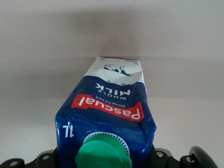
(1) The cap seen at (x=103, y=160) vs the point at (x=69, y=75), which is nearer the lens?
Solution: Closer: the cap seen at (x=103, y=160)
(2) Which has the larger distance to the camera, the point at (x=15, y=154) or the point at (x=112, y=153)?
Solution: I'd go with the point at (x=15, y=154).
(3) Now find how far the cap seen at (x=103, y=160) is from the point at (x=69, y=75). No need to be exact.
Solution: That's roughly 212 millimetres.
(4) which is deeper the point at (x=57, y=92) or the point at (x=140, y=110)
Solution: The farther one is the point at (x=57, y=92).
